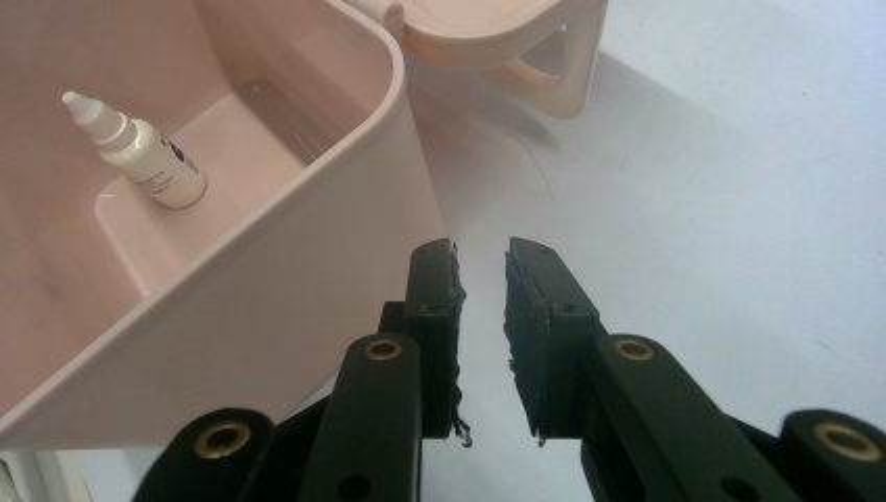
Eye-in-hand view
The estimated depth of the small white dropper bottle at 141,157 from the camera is 23.7cm.
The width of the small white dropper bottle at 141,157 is 2.8cm.
